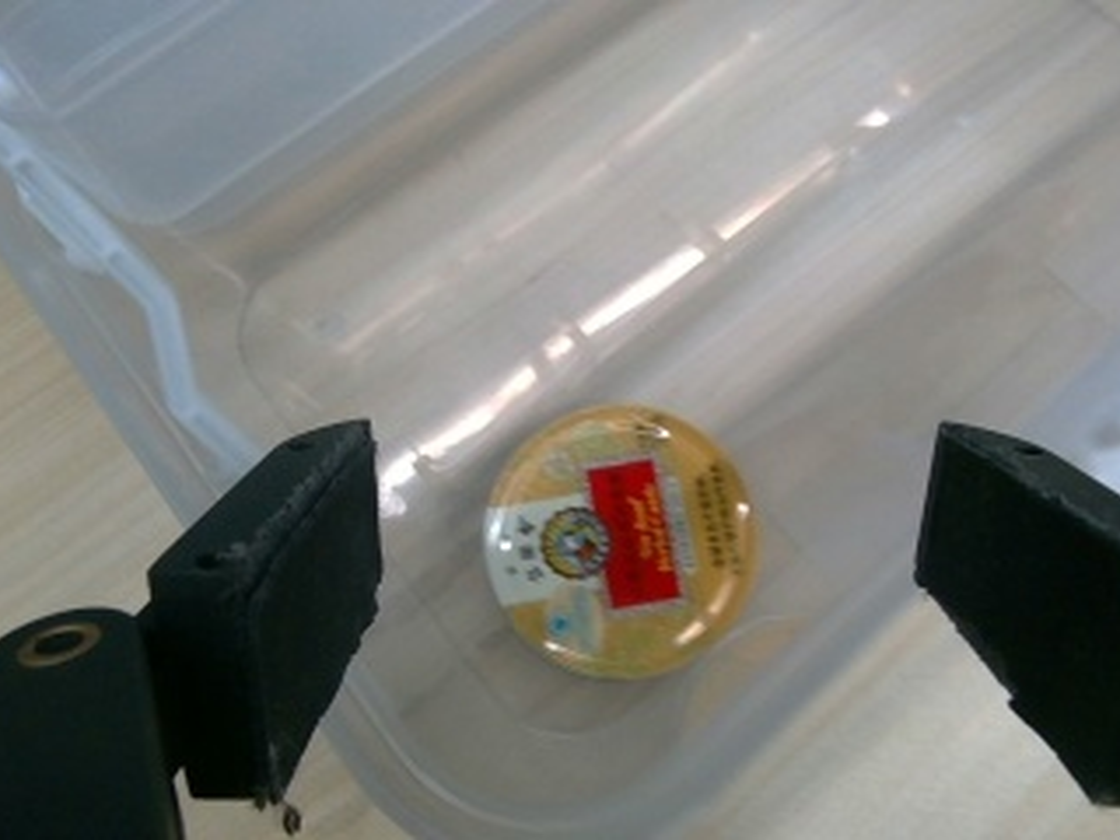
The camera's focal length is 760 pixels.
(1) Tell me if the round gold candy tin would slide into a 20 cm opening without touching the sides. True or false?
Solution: true
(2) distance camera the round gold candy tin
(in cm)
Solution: The round gold candy tin appears at a camera distance of 19.2 cm.
